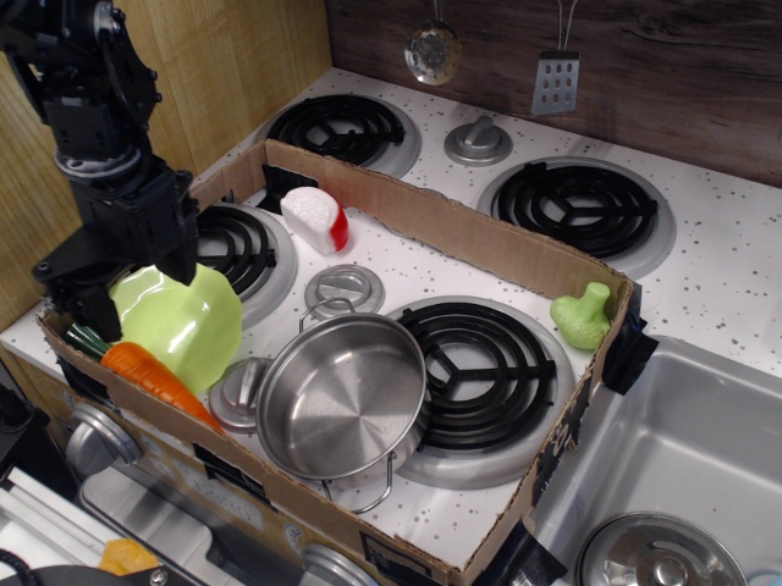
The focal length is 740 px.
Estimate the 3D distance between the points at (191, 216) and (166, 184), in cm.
6.3
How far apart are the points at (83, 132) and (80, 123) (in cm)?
0.5
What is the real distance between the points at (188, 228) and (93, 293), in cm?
6.7
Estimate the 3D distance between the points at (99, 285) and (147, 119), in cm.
8.9
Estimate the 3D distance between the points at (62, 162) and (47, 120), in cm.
2.1
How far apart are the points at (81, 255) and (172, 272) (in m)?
0.084
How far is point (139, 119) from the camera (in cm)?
34.3
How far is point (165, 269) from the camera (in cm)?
45.0
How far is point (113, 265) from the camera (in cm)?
39.1
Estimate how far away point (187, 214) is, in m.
0.413
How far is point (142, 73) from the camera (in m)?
0.340
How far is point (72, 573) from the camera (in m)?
0.268
